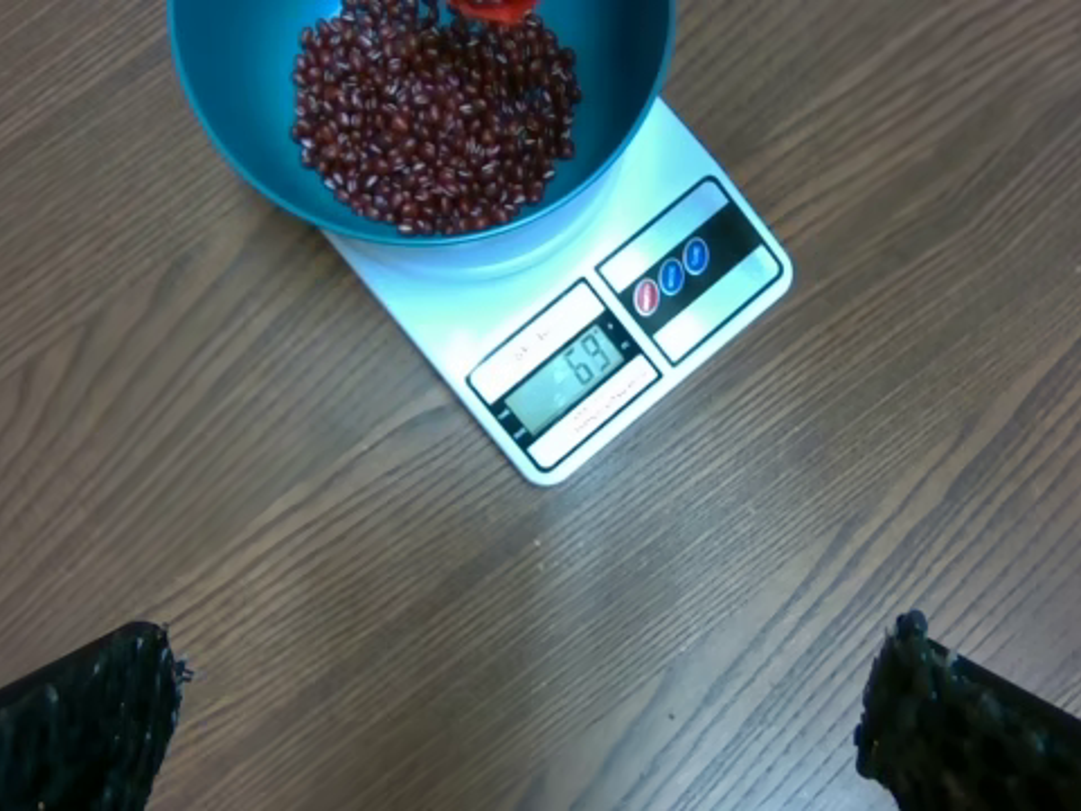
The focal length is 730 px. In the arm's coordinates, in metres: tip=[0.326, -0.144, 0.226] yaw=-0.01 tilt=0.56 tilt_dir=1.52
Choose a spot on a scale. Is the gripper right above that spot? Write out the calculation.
Scale: at (568, 314)
Going straight down, the gripper lands at: (518, 538)
Gap right in the picture: about 0.020 m
Gap up in the picture: about 0.097 m
Picture right, in the arm's axes = (cos(yaw), sin(yaw)) = (cos(-0.01), sin(-0.01)) = (1.000, -0.010)
Picture up, in the arm's axes = (-sin(yaw), cos(yaw)) = (0.010, 1.000)
Move = gap right * picture right + gap up * picture up = 0.020 * (1.000, -0.010) + 0.097 * (0.010, 1.000) = (0.021, 0.097) m
Goal = tip + move = (0.326, -0.144) + (0.021, 0.097) = (0.347, -0.047) m
Distance to move = sqrt(0.021^2 + 0.097^2) = 0.099 m
Lined up (within 0.02 m)? 0.099 >= 0.02, so no
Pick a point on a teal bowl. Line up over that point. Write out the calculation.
Teal bowl: at (233, 34)
Going straight down, the gripper lands at: (518, 538)
Gap right in the picture: about -0.106 m
Gap up in the picture: about 0.184 m
Picture right, in the arm's axes = (cos(yaw), sin(yaw)) = (cos(-0.01), sin(-0.01)) = (1.000, -0.010)
Picture up, in the arm's axes = (-sin(yaw), cos(yaw)) = (0.010, 1.000)
Move = gap right * picture right + gap up * picture up = -0.106 * (1.000, -0.010) + 0.184 * (0.010, 1.000) = (-0.104, 0.185) m
Goal = tip + move = (0.326, -0.144) + (-0.104, 0.185) = (0.222, 0.041) m
Distance to move = sqrt((-0.104)^2 + 0.185^2) = 0.212 m
Lined up before moving (within 0.02 m)? 0.212 >= 0.02, so no
